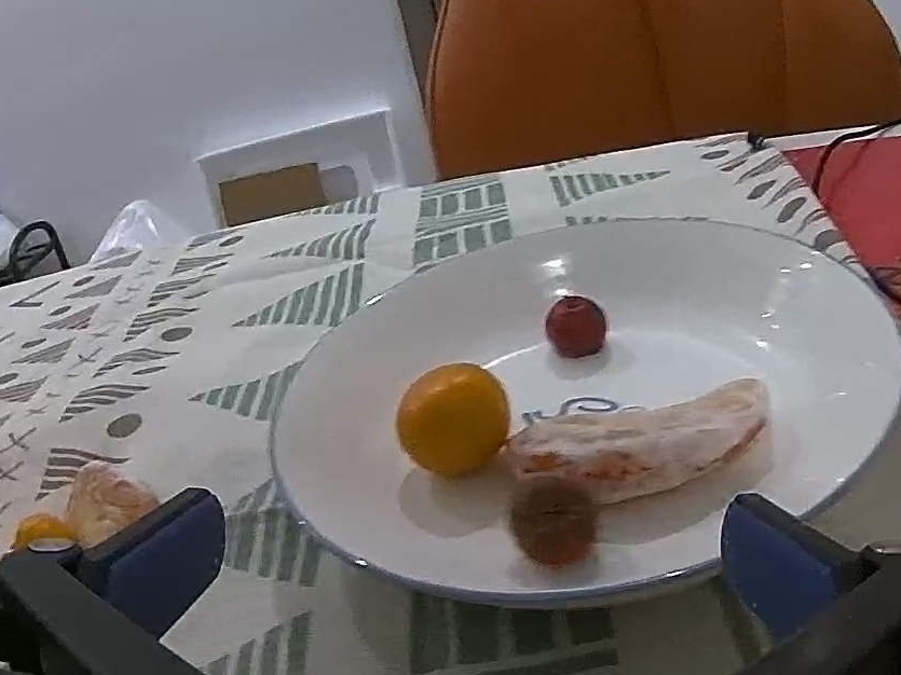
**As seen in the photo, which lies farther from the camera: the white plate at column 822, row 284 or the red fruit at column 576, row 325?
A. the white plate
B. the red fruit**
B

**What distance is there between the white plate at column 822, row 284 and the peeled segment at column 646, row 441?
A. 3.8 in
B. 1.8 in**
A

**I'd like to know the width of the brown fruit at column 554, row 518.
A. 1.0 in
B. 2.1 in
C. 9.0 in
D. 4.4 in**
A

